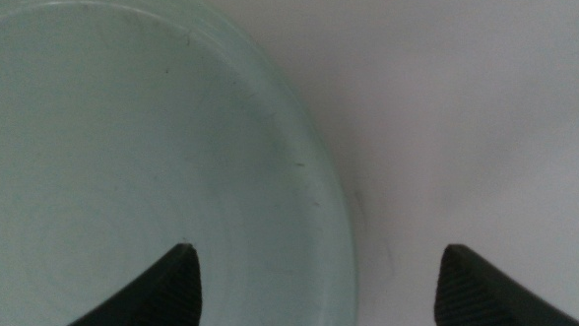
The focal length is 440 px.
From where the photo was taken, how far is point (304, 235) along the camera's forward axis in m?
0.14

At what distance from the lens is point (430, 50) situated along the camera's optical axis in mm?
135

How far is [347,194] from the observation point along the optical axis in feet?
0.46

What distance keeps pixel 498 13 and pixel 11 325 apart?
19.2cm

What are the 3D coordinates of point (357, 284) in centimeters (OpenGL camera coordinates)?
(2.2, -3.9, -14.2)

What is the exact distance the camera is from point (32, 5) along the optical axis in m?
0.15

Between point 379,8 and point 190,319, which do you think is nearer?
point 190,319

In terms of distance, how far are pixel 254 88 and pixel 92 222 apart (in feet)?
0.23

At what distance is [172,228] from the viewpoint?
0.479ft

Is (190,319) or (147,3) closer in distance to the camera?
(190,319)

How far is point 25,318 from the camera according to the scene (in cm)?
15.7

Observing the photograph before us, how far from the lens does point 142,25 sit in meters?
0.14

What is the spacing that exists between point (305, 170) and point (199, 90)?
42 mm

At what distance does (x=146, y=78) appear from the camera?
143 mm

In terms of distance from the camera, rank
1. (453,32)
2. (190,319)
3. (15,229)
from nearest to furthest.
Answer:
(190,319)
(453,32)
(15,229)

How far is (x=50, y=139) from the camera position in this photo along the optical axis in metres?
0.15

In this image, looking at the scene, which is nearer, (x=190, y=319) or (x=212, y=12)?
(x=190, y=319)

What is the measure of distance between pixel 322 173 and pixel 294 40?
0.04 meters

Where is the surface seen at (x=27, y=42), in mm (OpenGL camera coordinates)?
(-87, 40, -148)

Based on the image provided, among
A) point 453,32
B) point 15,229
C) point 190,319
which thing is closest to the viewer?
point 190,319

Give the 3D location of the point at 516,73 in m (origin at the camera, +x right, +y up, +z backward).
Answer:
(0.067, 0.026, -0.132)

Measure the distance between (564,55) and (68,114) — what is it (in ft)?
0.51

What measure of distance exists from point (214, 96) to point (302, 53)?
0.101ft
